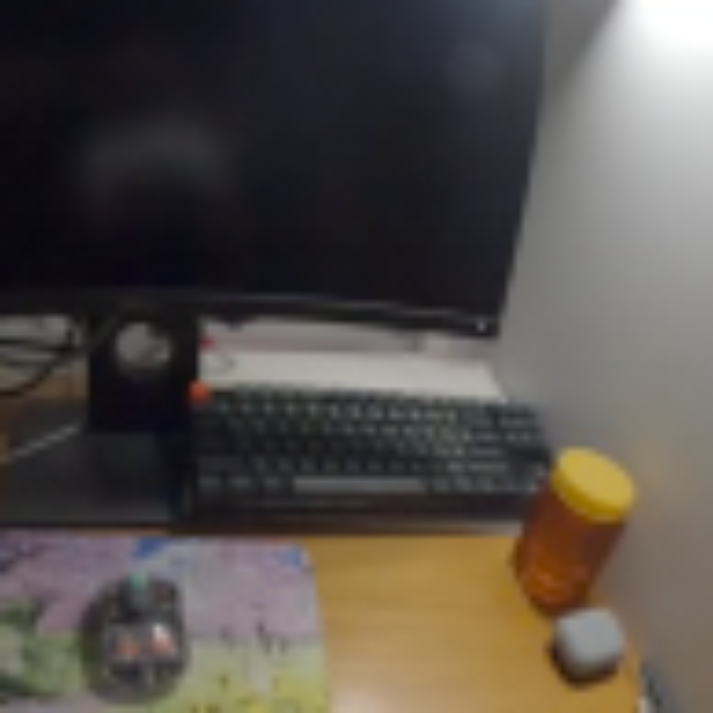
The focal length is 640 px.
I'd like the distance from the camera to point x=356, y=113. Around 16.5 in.
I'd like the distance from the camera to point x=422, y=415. Around 24.1 in.
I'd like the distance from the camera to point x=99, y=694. Around 13.4 in.
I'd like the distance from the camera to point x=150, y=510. Around 19.5 in.
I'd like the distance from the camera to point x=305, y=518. Around 20.4 in.
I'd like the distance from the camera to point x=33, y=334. Around 25.5 in.
